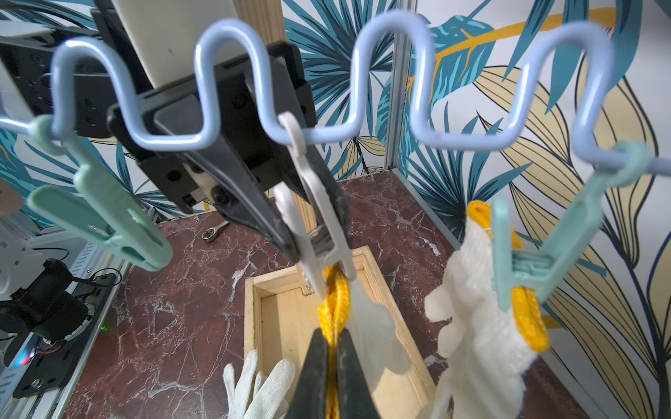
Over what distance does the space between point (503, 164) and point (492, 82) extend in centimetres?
12.7

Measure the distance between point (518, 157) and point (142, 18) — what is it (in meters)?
0.463

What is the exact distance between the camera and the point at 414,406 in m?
0.318

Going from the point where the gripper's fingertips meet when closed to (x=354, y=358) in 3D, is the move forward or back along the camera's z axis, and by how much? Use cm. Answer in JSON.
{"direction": "back", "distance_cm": 1.9}

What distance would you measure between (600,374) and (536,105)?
35.2 cm

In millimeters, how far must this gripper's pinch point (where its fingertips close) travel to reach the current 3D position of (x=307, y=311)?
355

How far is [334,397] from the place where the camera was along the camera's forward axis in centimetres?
7.2

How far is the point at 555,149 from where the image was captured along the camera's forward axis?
318 millimetres

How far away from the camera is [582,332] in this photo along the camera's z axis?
0.329 metres

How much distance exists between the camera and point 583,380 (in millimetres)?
339

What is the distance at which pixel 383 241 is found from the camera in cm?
53.3

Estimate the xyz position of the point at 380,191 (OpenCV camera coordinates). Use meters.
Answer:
(0.142, -0.037, 0.658)

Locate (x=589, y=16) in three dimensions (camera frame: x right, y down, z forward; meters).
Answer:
(0.287, -0.196, 0.260)

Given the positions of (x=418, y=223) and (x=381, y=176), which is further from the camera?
(x=381, y=176)

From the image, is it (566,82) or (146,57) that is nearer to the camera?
(146,57)

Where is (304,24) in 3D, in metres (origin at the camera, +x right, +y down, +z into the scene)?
(-0.054, -0.369, 0.513)

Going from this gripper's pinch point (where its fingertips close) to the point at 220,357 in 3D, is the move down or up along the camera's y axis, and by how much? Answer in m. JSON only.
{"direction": "down", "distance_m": 0.181}

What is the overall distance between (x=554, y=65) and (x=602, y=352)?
0.355 metres

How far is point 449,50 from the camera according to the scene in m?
0.458

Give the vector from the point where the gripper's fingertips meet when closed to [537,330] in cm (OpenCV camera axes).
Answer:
(8.8, -0.1, 0.6)

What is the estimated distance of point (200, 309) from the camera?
0.449 meters

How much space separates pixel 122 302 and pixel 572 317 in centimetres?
77.6

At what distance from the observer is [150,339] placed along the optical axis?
0.416 metres

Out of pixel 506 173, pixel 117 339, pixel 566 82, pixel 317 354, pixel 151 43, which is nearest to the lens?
pixel 317 354

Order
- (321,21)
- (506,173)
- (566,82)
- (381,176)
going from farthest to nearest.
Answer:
(381,176) > (321,21) > (506,173) > (566,82)

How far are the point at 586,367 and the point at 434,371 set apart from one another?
0.680 ft
